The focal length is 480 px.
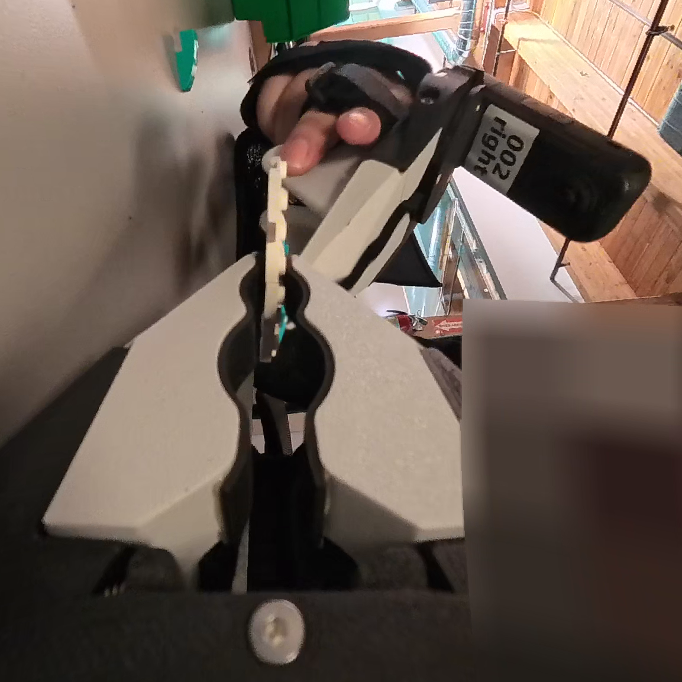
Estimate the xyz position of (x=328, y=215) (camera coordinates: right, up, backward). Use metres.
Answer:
(-0.006, 0.046, -0.169)

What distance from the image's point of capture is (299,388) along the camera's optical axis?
0.386 m

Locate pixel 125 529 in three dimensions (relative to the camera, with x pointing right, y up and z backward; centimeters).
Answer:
(-2.9, -2.5, -6.2)

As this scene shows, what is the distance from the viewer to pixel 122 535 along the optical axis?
0.062 m

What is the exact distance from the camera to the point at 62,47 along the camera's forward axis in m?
0.102

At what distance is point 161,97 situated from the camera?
0.174 meters

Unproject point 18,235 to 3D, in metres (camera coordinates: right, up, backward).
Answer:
(-0.062, 0.020, -0.082)

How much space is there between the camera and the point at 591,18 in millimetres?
4660

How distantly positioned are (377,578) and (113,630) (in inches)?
1.20

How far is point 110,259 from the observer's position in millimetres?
121

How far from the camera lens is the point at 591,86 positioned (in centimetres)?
451.7

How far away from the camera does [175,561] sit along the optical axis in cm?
5.9

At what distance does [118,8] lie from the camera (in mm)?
137
